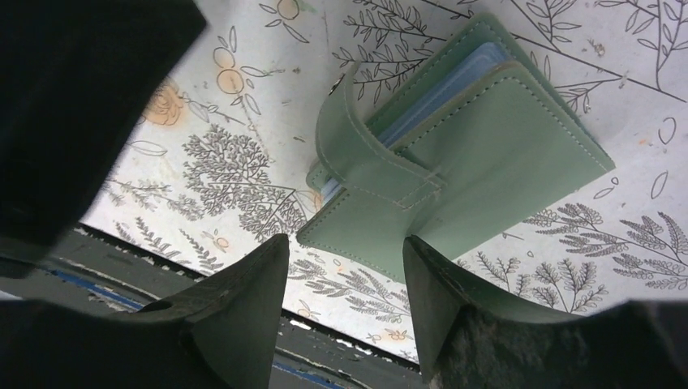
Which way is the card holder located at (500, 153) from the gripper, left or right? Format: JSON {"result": "right"}
